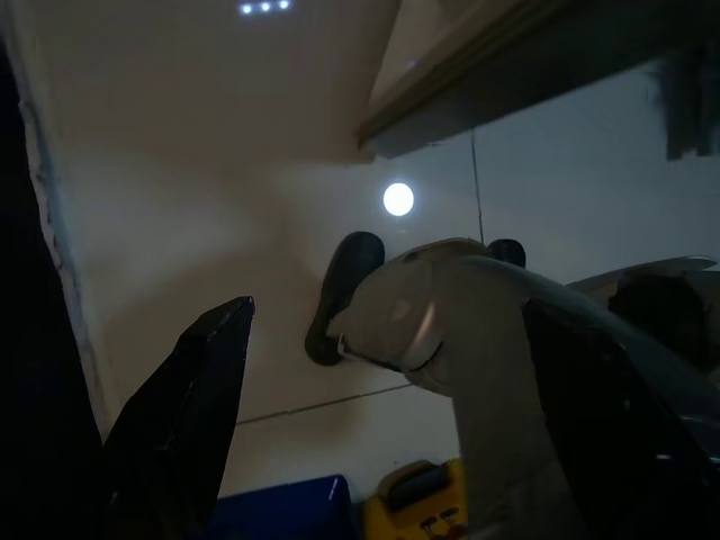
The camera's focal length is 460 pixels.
Input: So how far away from us is the spot at pixel <284, 504> in this picture? Reply in plain English.
Output: The spot at pixel <284, 504> appears at a camera distance of 0.616 m.
Input: how far between the spot at pixel <561, 351> and the spot at pixel <358, 138>
Reply in plain English.
Output: The 3D distance between the spot at pixel <561, 351> and the spot at pixel <358, 138> comes to 0.543 m.
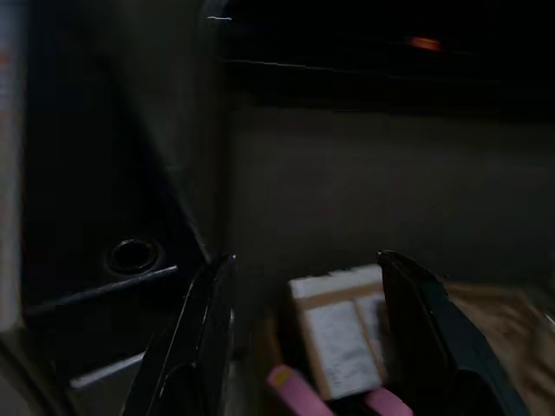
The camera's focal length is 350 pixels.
Input: So how far away from us is the spot at pixel <203, 336> in this picture? Reply in plain English.
Output: The spot at pixel <203, 336> appears at a camera distance of 0.074 m.
Input: how far between the spot at pixel <491, 400> and the spot at pixel <173, 354>
Reply in plain English.
Output: The 3D distance between the spot at pixel <491, 400> and the spot at pixel <173, 354> comes to 0.060 m.
